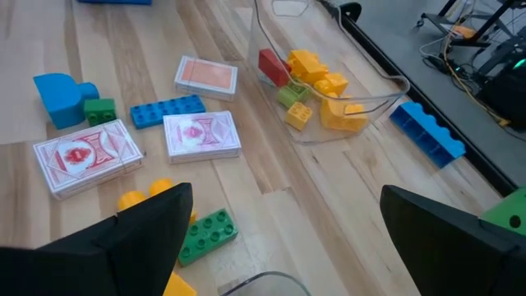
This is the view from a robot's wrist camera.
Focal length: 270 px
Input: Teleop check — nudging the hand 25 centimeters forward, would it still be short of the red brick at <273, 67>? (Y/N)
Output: Y
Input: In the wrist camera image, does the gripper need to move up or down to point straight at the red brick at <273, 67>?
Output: Up
